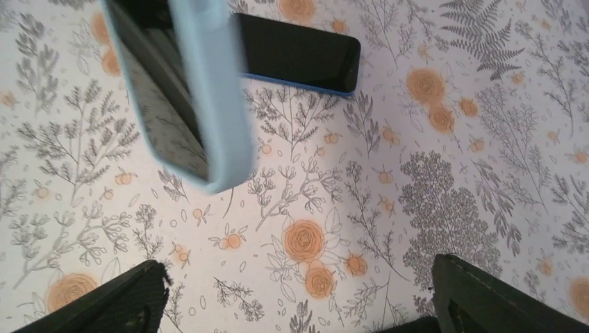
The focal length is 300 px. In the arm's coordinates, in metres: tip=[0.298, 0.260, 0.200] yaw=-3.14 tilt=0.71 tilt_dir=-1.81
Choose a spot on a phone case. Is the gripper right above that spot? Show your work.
Phone case: pixel (207, 41)
Where the gripper would land: (264, 253)
Offset right in the image ≈ -0.027 m
Offset up in the image ≈ 0.050 m
Image right, in the arm's axes = (cos(yaw), sin(yaw)) = (cos(-3.14), sin(-3.14)) = (-1.000, -0.002)
Image up, in the arm's axes = (-sin(yaw), cos(yaw)) = (0.002, -1.000)
Move = offset right × image right + offset up × image up = -0.027 × (-1.000, -0.002) + 0.050 × (0.002, -1.000) = (0.027, -0.050) m
Goal = tip + move = (0.298, 0.260) + (0.027, -0.050) = (0.325, 0.210) m
Distance to move = √(0.027² + (-0.050)²) = 0.057 m
Lined up (within 0.02 m)? 0.057 ≥ 0.02, so no
